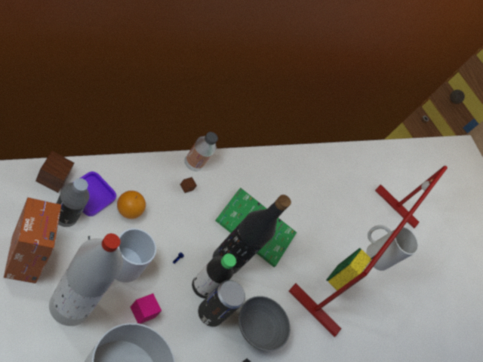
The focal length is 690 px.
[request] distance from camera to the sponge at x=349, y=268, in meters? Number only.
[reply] 1.61
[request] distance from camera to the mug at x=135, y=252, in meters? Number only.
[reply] 1.58
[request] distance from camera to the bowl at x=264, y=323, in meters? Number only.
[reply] 1.63
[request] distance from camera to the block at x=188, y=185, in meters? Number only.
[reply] 1.71
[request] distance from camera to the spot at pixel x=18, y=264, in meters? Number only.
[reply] 1.37
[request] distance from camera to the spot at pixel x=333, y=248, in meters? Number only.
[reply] 1.85
